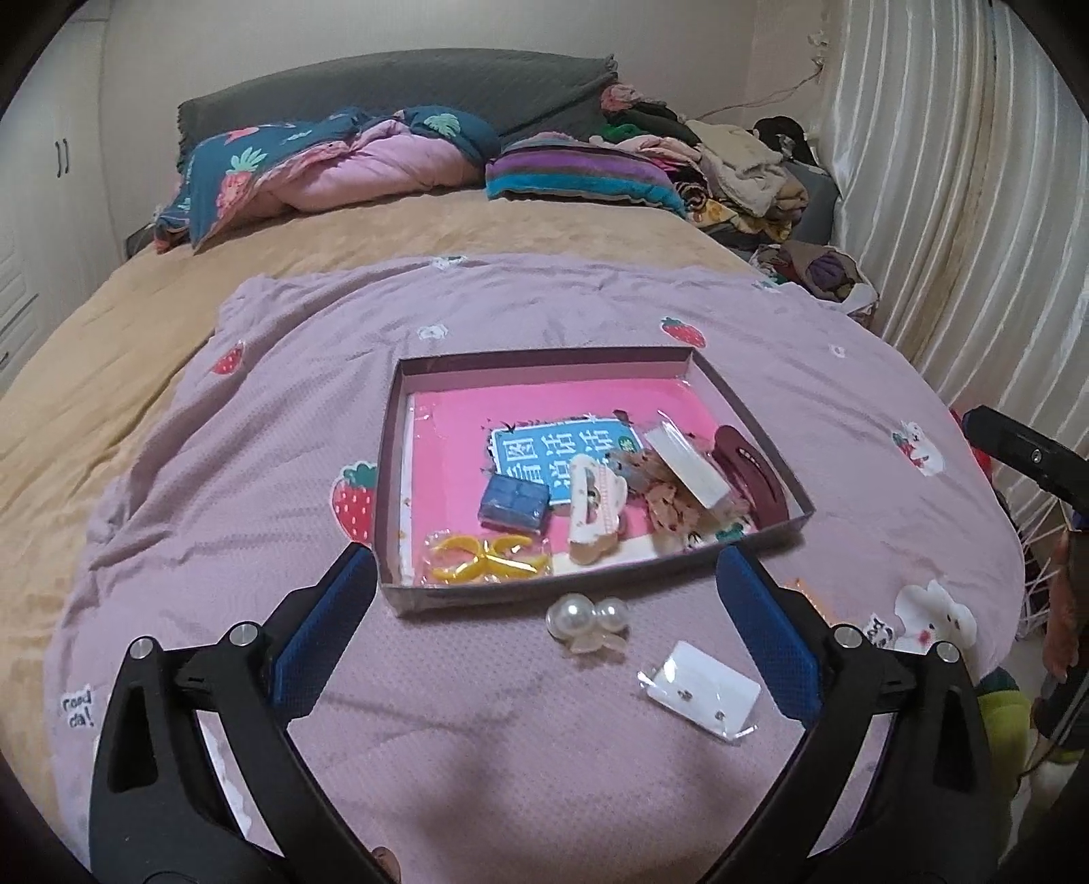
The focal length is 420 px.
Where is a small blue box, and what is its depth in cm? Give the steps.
Location: (512, 504)
Endpoints: (481, 498), (548, 511)
Size in the image = sqrt((548 - 481)^2 + (511 - 498)^2) = 68 px
Actual size: about 4.4 cm
Distance = focal length * actual size / size in the image = 420 * 4.4 / 68 = 27.2 cm
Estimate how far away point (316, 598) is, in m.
0.08
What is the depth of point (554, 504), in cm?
30.2
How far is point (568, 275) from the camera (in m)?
0.61
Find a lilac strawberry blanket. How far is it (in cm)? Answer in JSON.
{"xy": [474, 750], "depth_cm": 17.2}
